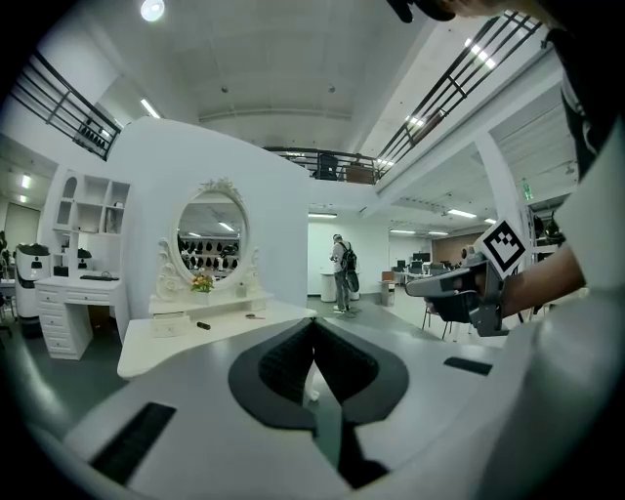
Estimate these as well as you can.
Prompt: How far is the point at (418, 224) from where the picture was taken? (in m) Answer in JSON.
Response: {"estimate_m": 4.88}

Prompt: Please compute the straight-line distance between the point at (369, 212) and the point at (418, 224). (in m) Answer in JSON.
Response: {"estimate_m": 2.52}

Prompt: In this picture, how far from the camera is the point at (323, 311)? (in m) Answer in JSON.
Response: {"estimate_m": 3.03}

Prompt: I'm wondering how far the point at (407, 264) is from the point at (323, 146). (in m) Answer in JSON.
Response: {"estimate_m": 5.66}

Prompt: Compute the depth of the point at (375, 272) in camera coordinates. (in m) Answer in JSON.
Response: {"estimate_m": 4.38}

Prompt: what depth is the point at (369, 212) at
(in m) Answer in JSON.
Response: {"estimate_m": 4.10}

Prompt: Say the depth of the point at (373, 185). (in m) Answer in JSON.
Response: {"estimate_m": 3.32}

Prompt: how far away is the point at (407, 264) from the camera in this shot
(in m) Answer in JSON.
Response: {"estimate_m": 5.00}

